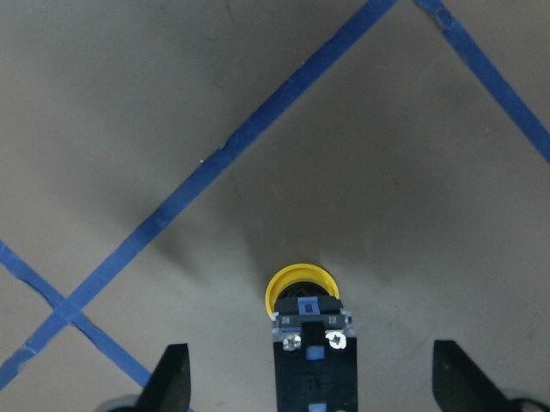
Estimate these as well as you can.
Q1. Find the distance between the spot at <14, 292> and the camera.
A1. Roughly 21.1 centimeters

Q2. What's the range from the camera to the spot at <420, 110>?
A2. Roughly 20.0 centimeters

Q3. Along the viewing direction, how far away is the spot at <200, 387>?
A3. Roughly 22.3 centimeters

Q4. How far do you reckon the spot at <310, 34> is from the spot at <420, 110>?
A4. Roughly 6.6 centimeters

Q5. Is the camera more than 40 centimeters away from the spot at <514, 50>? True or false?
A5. False

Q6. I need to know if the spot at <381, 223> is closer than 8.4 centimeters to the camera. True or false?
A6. False

